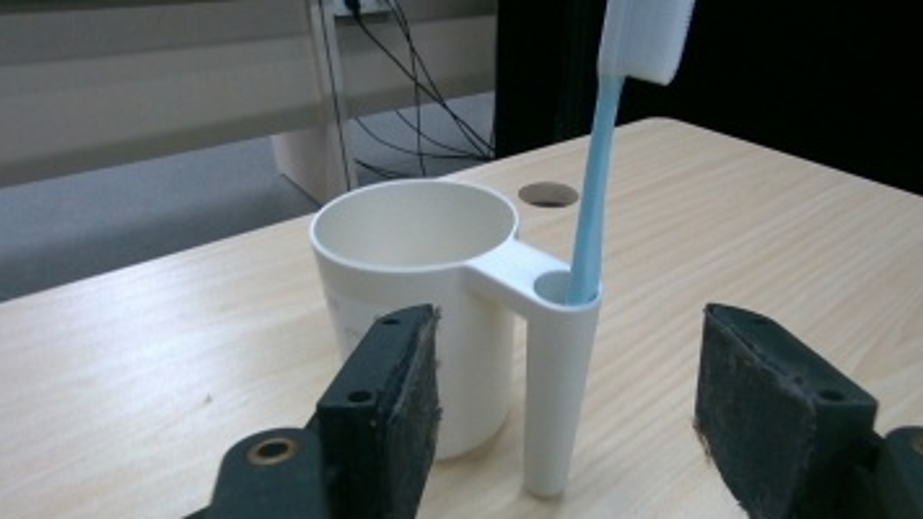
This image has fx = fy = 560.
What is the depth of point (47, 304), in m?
0.313
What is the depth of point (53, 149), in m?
1.138
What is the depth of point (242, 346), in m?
0.288
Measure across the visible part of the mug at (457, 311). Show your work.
Real span ~ 12.6 cm
Endpoints: (347, 195), (574, 435)
Span in pixels = sqrt((574 - 347)**2 + (435 - 195)**2) = 330 px
